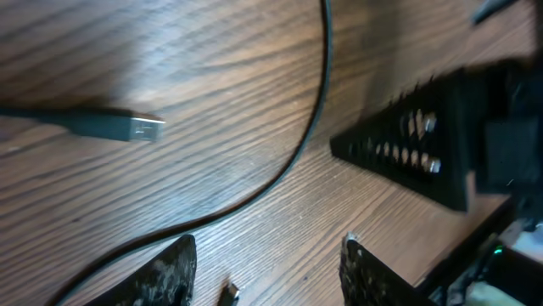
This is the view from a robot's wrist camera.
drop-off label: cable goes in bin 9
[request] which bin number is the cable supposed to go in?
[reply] bin 9
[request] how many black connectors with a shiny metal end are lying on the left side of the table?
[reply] just one
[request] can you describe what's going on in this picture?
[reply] it's a close-up of a brown wood-grain surface with a black cable curving across it and a dark connector with a metal tip off to the left. black gripper parts poke in from the right and the bottom edge, and the right side is pretty blurry.
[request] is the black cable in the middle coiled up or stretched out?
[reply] it's stretched out in a loose curve, not coiled.
